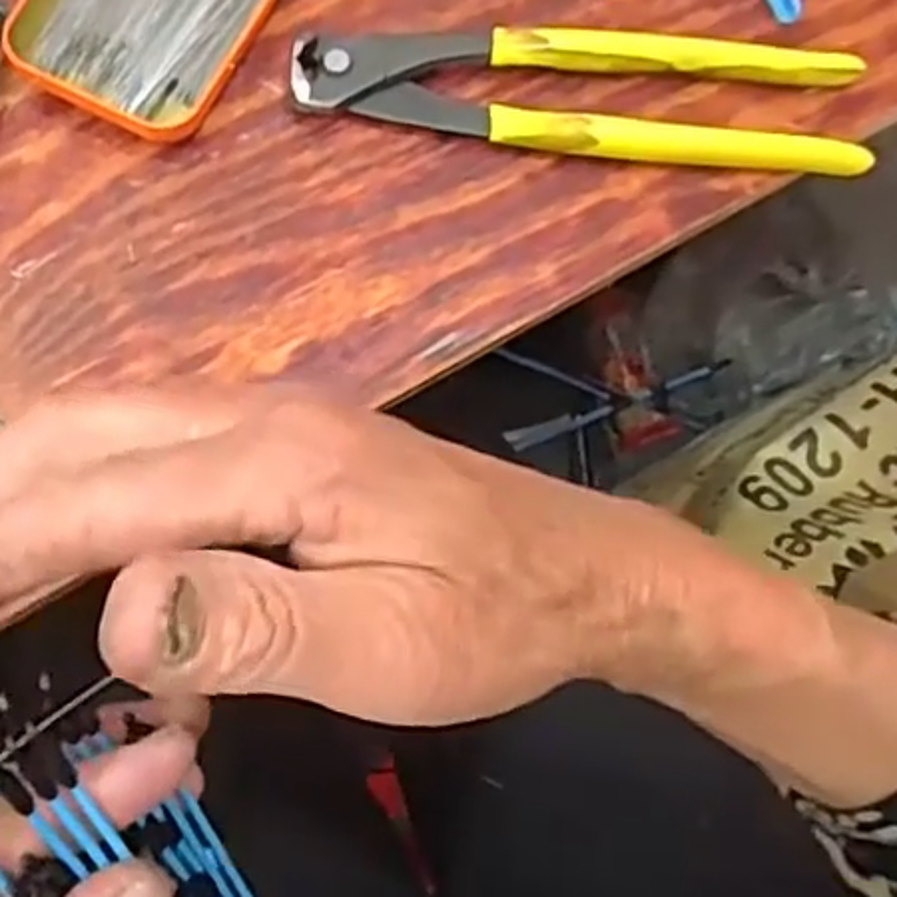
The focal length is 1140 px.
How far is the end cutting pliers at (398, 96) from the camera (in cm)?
40.4
